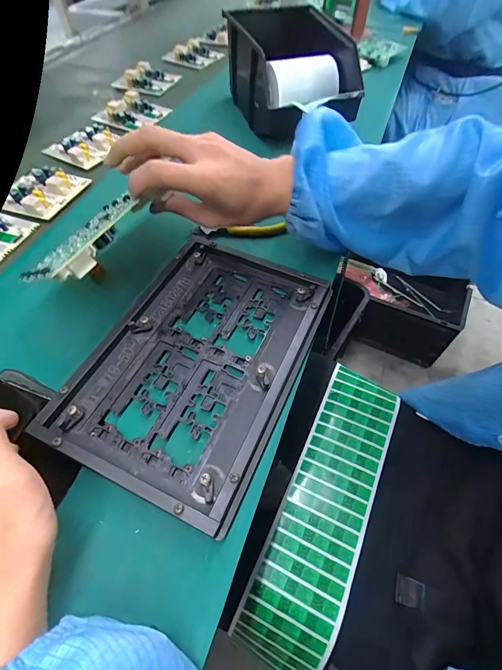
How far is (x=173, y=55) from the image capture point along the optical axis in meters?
0.720

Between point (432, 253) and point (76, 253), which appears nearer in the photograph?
point (76, 253)

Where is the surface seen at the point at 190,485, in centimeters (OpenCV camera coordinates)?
(-4.6, 11.3, 25.9)

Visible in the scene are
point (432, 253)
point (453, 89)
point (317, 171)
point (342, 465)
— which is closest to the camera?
point (317, 171)

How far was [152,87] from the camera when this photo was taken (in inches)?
25.72

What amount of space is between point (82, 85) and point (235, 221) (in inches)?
23.18

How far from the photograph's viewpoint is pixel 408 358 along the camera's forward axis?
3.795ft

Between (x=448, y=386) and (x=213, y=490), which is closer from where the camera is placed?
(x=213, y=490)

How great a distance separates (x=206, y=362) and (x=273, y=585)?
0.254 meters

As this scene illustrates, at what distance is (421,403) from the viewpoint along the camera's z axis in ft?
1.489

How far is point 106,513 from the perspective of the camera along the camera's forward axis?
251 mm

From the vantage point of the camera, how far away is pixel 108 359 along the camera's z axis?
1.041ft

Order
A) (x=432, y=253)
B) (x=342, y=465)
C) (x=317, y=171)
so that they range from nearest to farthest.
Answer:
(x=317, y=171)
(x=432, y=253)
(x=342, y=465)

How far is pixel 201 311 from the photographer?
0.355 meters

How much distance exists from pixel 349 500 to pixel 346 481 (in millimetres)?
22

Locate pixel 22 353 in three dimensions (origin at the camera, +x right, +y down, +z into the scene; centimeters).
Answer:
(-22.2, 1.7, 33.5)

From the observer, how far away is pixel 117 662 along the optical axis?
0.172m

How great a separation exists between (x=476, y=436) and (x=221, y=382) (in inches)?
11.34

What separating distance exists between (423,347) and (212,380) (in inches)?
38.86

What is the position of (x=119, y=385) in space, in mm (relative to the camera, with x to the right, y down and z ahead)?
(-116, 45, 304)

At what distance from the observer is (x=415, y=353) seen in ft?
3.726

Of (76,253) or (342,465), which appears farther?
(342,465)

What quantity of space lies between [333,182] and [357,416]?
0.306 metres
